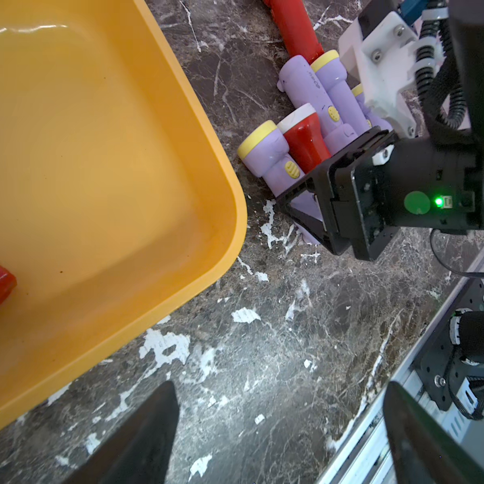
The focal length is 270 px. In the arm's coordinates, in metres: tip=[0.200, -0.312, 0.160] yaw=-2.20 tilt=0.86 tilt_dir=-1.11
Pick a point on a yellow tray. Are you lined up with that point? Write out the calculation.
Yellow tray: pixel (66, 162)
Spot straight below the gripper: (193, 352)
Gap right in the picture ≈ -0.105 m
Gap up in the picture ≈ 0.130 m
Picture right, in the arm's axes = (cos(yaw), sin(yaw)) = (cos(-2.20), sin(-2.20)) = (-0.589, -0.808)
Picture up, in the arm's axes = (-sin(yaw), cos(yaw)) = (0.808, -0.589)
Move = gap right × picture right + gap up × picture up = -0.105 × (-0.589, -0.808) + 0.130 × (0.808, -0.589) = (0.167, 0.008) m
Target = tip + move = (0.200, -0.312) + (0.167, 0.008) = (0.367, -0.304) m
Length of the move = √(0.167² + 0.008²) = 0.167 m
Lined up (within 0.02 m)? 0.167 ≥ 0.02, so no
